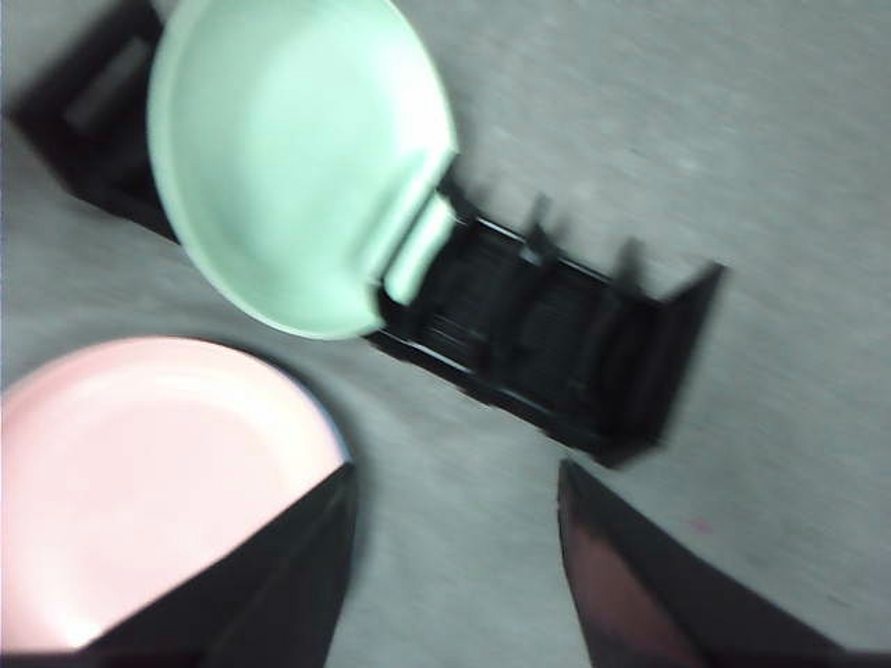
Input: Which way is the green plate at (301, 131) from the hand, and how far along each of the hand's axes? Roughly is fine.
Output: 9 cm left, 5 cm up, 27 cm forward.
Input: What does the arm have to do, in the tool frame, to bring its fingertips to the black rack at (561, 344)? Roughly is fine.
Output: 7 cm right, 8 cm down, 28 cm forward.
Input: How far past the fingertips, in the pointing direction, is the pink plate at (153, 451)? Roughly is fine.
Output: 21 cm.
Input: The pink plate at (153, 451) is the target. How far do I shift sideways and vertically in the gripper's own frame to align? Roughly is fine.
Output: 17 cm left, 12 cm down.
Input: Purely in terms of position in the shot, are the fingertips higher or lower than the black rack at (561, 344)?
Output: Lower.
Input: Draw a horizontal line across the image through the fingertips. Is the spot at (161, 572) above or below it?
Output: Below.
